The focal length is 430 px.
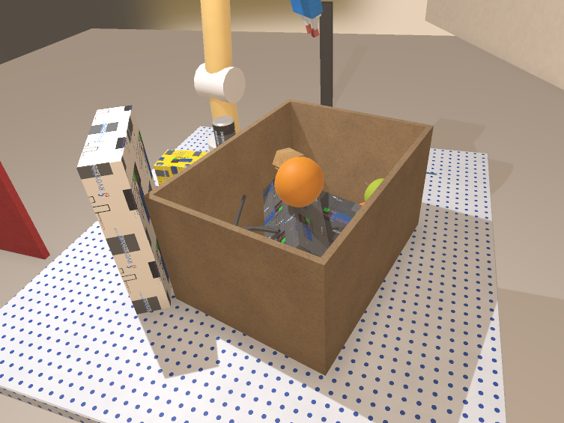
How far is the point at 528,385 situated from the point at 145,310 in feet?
4.305

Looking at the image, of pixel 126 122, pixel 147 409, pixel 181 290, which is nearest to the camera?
pixel 147 409

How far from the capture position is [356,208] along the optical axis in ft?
2.576

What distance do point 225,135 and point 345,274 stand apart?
58.3 centimetres

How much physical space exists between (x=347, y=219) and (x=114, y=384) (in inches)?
18.09

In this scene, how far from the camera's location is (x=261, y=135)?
81.9 cm

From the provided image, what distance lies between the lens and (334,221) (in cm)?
77.5

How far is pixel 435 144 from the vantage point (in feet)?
8.994

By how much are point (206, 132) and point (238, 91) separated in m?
0.253

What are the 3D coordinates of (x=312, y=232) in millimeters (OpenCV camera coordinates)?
(50, 34, 685)

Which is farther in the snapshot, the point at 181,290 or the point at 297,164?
the point at 181,290

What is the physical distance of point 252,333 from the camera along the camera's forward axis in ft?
2.190

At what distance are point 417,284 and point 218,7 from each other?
0.739m

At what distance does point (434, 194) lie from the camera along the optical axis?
95.4 centimetres

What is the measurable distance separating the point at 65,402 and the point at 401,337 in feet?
1.650

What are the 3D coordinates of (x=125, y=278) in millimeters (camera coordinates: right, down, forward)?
(-249, 106, 679)

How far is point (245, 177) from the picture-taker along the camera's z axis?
81.4 cm

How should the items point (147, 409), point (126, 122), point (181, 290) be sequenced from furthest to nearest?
point (181, 290) > point (126, 122) > point (147, 409)

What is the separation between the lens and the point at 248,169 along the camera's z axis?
815 millimetres

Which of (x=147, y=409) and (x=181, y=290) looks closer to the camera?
(x=147, y=409)

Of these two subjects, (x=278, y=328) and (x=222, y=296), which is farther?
(x=222, y=296)

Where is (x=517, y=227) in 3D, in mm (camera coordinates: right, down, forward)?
(1136, 76, 2042)

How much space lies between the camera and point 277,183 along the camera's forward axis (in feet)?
2.188
